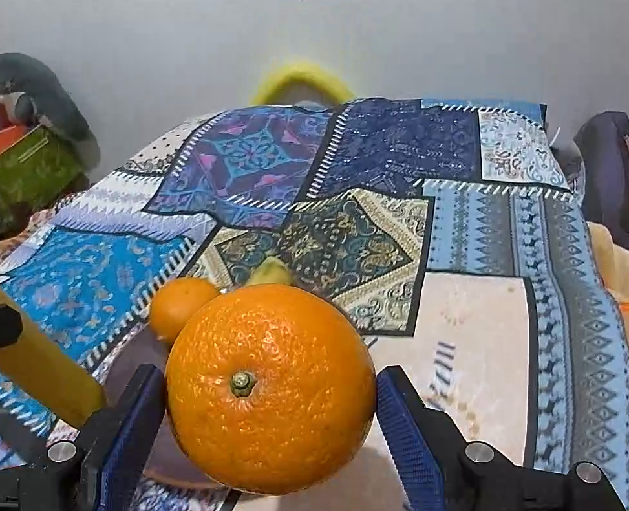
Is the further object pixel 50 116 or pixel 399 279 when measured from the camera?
pixel 50 116

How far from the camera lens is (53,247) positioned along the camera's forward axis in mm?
463

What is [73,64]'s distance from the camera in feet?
4.081

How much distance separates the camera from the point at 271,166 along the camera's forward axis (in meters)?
0.530

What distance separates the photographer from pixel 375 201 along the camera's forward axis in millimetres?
425

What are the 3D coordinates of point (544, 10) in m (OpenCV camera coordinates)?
(0.756, -0.777, 0.940)

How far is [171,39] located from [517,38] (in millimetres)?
1153

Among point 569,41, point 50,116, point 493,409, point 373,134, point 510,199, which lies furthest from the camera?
point 50,116

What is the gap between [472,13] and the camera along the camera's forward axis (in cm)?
101.2

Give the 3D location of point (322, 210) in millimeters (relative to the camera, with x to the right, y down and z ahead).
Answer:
(9, -48, 430)

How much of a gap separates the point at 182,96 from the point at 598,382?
1453 millimetres

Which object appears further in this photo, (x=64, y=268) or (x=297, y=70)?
(x=297, y=70)

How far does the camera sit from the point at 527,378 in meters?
0.238

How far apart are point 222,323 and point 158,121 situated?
59.28 inches

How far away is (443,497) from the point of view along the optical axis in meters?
0.059

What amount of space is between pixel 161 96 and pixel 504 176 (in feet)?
4.253

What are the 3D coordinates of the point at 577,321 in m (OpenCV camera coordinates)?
(0.204, 0.047, 0.257)

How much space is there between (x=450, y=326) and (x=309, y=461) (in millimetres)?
222

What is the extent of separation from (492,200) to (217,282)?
302 mm

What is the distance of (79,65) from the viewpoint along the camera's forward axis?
124.4cm

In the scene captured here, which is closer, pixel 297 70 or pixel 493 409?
pixel 493 409

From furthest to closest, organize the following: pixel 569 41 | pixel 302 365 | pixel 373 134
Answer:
pixel 569 41
pixel 373 134
pixel 302 365

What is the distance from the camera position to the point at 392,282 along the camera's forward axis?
34.1cm
